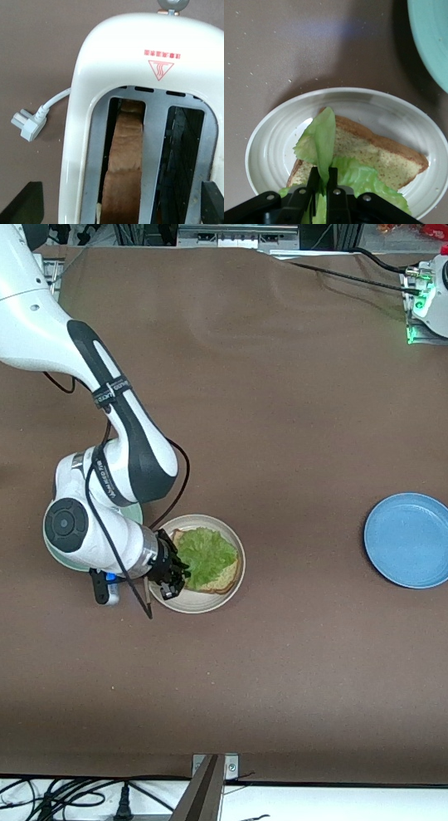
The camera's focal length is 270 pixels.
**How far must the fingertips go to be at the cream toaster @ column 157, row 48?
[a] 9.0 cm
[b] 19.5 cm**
a

